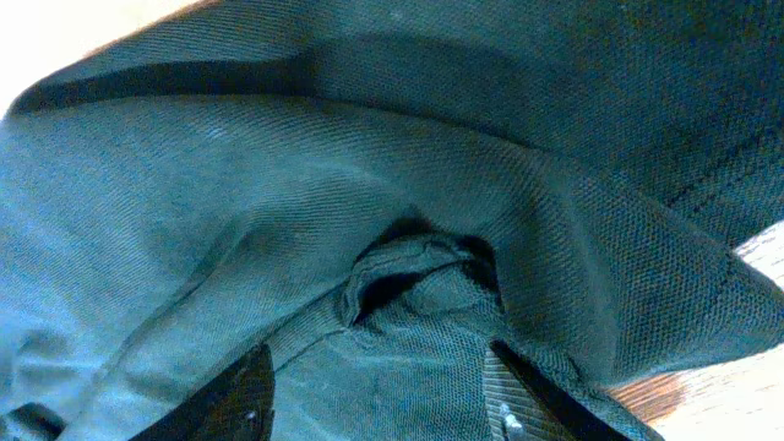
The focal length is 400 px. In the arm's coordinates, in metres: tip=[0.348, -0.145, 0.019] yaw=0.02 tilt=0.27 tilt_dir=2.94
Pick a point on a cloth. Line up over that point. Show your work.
Cloth: at (556, 128)
Going straight down, the gripper lands at: (403, 323)
Error right in the image ≈ 0.033 m
Error up in the image ≈ 0.054 m
Image right, in the arm's axes = (cos(yaw), sin(yaw)) = (cos(0.02), sin(0.02)) = (1.000, 0.020)
Image up, in the arm's axes = (-sin(yaw), cos(yaw)) = (-0.020, 1.000)
Move = error right · image right + error up · image up = 0.033 · (1.000, 0.020) + 0.054 · (-0.020, 1.000) = (0.032, 0.055) m
New position = tip + move = (0.348, -0.145) + (0.032, 0.055) = (0.380, -0.090) m
Length of the move = √(0.032² + 0.055²) = 0.064 m
Already lined up (within 0.02 m)? 0.064 ≥ 0.02, so no
